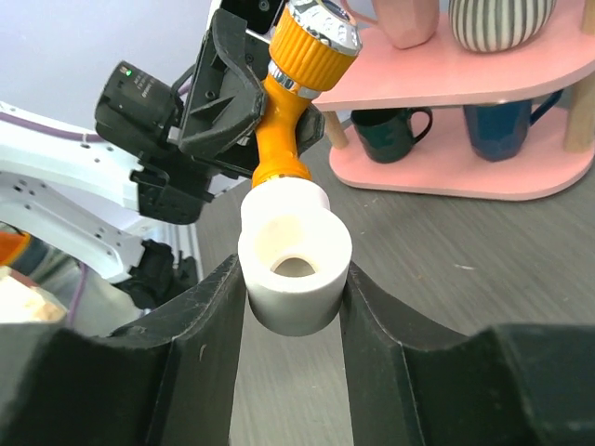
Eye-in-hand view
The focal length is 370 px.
The breadth of the white elbow pipe fitting is about 0.035m.
The overall length of the white elbow pipe fitting works out to 0.058m.
Of the orange tap at (314, 46) and the white elbow pipe fitting, the one with the larger depth is the orange tap.
